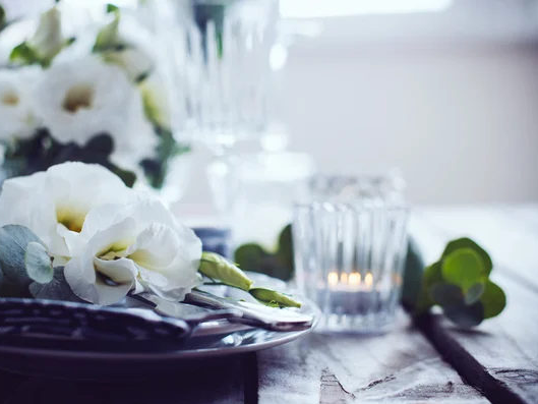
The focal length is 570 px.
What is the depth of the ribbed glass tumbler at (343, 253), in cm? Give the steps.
Opposite edges: (350, 174), (350, 332)
Physical size: about 12.0 cm
Size in the image = 332 - 174 = 158 px
Distance from the camera = focal length * physical size / size in the image = 570 * 12.0 / 158 = 43.3 cm
